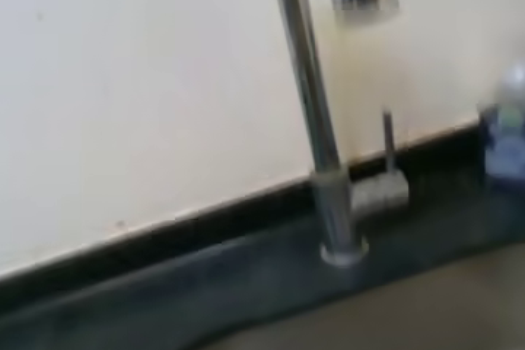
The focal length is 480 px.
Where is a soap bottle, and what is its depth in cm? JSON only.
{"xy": [519, 118], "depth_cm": 44.6}
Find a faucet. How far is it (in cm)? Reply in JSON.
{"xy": [347, 248], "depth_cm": 45.3}
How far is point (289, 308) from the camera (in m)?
0.42
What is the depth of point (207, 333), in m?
0.42
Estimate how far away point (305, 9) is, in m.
0.36
